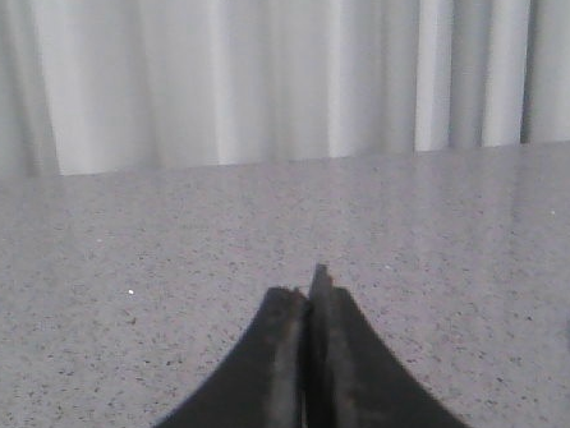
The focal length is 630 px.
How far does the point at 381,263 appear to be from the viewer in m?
0.504

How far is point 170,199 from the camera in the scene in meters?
0.650

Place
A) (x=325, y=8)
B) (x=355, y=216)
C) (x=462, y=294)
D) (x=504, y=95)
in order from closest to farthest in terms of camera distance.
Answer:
(x=462, y=294) → (x=355, y=216) → (x=325, y=8) → (x=504, y=95)

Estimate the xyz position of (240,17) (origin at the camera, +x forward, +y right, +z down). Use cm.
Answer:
(68.3, -4.8, -21.6)

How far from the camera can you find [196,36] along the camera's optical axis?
68.9cm

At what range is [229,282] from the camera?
0.487 m

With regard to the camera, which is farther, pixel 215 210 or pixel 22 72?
pixel 22 72

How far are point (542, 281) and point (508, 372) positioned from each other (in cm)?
11.9

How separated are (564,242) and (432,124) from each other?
0.261 meters

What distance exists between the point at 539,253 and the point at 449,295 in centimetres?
10.6

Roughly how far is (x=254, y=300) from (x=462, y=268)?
0.164 metres

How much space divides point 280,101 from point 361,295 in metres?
0.345

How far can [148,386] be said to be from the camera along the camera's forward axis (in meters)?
0.381

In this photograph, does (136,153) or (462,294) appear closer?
(462,294)

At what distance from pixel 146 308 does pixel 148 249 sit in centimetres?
9.5

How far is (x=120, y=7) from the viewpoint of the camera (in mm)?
682

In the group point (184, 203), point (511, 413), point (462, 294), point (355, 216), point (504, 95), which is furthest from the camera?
point (504, 95)

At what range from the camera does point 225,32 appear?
2.231 ft

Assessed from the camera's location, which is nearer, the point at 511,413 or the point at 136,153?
the point at 511,413

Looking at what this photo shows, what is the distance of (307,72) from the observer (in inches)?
28.34

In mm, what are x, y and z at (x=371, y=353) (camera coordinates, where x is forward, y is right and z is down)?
(93, 13, 20)

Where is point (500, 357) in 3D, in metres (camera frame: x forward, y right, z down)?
(0.387, 0.133, 0.088)

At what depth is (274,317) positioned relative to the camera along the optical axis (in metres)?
0.107
